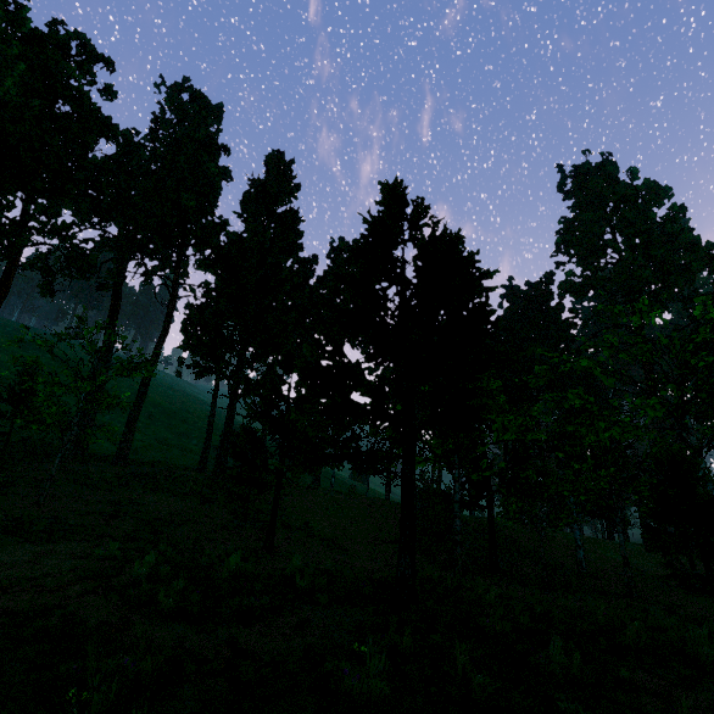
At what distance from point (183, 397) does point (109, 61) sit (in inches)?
2195

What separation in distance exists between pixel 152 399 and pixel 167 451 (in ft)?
83.0

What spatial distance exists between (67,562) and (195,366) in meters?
28.5

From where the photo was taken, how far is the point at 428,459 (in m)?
14.7

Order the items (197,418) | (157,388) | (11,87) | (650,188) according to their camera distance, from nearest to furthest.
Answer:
(11,87)
(650,188)
(197,418)
(157,388)

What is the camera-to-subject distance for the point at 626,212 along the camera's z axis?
4754cm

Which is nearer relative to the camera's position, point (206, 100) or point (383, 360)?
point (383, 360)

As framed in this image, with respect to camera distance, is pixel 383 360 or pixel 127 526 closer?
pixel 383 360

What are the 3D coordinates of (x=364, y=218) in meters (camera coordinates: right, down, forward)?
(0.18, -3.32, 9.24)

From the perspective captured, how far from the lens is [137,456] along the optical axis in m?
35.9

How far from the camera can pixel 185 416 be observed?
60996 mm

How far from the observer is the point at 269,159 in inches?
1588

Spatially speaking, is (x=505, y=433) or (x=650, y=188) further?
(x=650, y=188)

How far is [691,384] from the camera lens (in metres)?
18.8

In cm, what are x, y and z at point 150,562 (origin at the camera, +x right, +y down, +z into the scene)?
(-398, 394, 764)

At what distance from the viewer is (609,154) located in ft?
185

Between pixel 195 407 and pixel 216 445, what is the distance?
21.2 m

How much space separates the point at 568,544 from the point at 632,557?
23.0ft

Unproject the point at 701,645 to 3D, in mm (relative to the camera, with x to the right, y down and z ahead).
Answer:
(5257, 4398, 6064)

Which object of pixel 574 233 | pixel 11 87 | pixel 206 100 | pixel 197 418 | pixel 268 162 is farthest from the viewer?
pixel 197 418

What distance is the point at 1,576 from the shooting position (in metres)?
8.02

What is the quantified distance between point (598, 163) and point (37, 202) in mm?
66699

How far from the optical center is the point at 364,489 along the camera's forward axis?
232 feet
